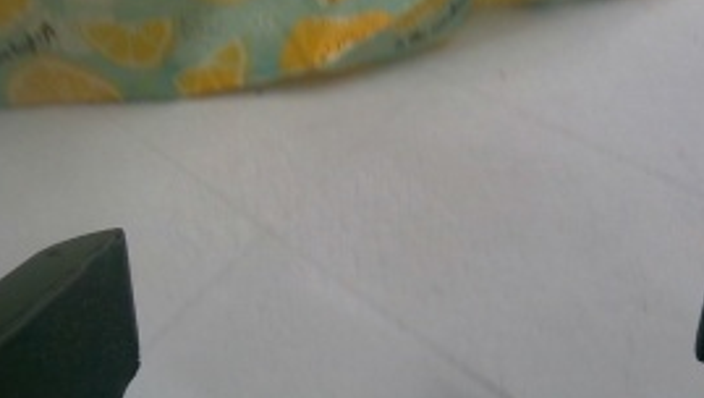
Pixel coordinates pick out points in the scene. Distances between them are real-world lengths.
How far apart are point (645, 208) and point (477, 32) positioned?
0.10m

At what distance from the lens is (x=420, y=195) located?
188 millimetres

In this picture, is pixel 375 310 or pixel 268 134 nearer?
pixel 375 310

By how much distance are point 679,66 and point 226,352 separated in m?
0.19

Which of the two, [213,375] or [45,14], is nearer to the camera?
[213,375]

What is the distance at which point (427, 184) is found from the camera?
7.45 inches

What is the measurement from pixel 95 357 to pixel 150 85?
17.0 centimetres

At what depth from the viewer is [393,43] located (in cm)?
22.5

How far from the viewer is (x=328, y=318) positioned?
16.5 centimetres

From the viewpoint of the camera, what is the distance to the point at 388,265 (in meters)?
0.17

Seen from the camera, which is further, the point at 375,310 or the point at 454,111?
the point at 454,111

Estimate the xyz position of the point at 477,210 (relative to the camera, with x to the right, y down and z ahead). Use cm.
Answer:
(4.0, 0.4, 18.1)

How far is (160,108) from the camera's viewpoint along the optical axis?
0.732ft

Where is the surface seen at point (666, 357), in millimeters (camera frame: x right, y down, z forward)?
(84, 42, 148)

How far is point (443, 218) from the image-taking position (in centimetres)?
18.1

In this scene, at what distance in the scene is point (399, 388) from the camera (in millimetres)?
151

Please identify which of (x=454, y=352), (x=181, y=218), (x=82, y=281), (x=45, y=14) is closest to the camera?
(x=82, y=281)

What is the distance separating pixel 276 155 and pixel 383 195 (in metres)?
0.04

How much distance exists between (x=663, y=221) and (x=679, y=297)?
26 mm

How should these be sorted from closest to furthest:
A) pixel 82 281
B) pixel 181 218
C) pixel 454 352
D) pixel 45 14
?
1. pixel 82 281
2. pixel 454 352
3. pixel 181 218
4. pixel 45 14

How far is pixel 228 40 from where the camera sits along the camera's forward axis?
0.734ft

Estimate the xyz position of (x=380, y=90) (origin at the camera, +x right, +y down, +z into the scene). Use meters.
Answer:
(0.011, -0.042, 0.219)
